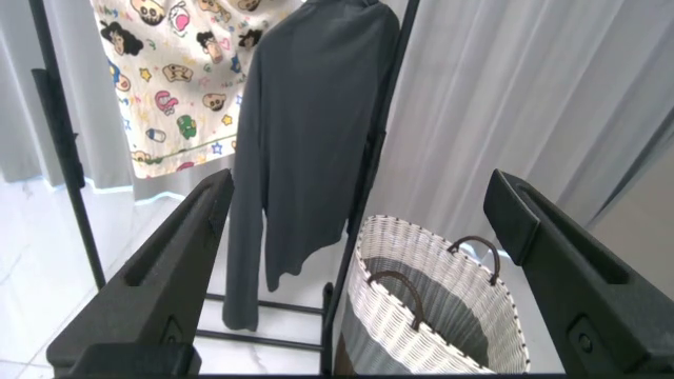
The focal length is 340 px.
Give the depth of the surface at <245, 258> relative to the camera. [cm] 77.3
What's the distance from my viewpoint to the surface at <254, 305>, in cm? 87.0
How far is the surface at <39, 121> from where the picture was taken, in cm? 134.5
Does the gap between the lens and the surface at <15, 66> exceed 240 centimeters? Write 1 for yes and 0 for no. 0
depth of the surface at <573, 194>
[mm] 1579
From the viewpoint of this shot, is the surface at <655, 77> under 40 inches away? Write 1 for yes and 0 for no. 0
